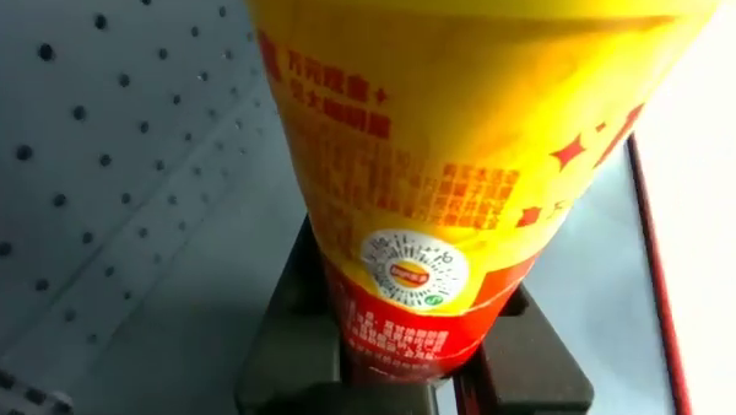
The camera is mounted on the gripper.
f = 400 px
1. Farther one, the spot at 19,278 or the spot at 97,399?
The spot at 97,399.
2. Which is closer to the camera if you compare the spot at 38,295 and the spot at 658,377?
The spot at 38,295.
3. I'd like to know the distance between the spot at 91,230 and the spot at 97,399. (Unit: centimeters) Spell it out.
Eight centimetres.
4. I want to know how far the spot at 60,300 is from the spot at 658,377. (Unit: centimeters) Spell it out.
Thirty centimetres.
